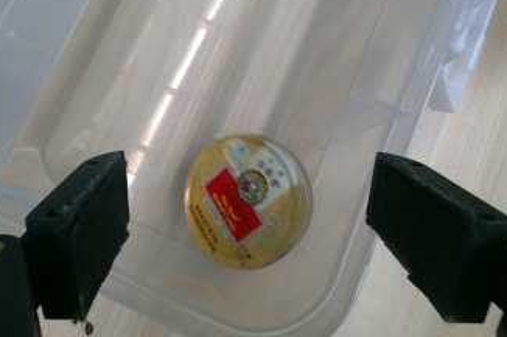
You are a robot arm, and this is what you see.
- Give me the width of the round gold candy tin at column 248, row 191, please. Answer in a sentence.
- Width-wise, the round gold candy tin at column 248, row 191 comes in at 7.1cm.
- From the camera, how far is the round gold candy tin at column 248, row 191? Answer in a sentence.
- The camera's distance to the round gold candy tin at column 248, row 191 comes out to 19.1cm.
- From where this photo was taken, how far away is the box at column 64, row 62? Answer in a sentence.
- The box at column 64, row 62 appears at a camera distance of 23.6cm.
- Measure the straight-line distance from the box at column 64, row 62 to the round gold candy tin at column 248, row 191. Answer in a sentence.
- The straight-line distance between the box at column 64, row 62 and the round gold candy tin at column 248, row 191 is 15.8cm.
